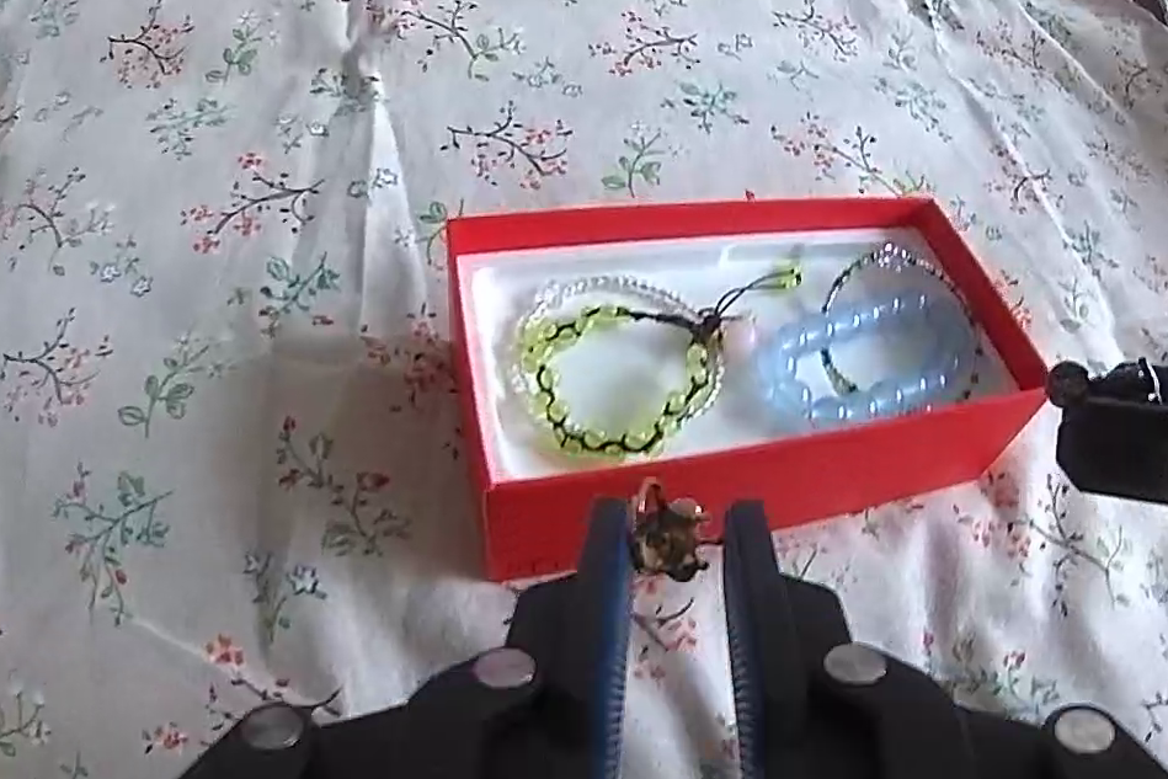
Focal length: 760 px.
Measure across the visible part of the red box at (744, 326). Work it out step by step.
Actual span ≈ 10.5 cm
Edges: (726, 201), (773, 525)
Span in the image = √((773 - 726)² + (525 - 201)²) = 327 px
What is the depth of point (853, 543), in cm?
23.2
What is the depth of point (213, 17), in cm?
31.1
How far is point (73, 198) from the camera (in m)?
0.244
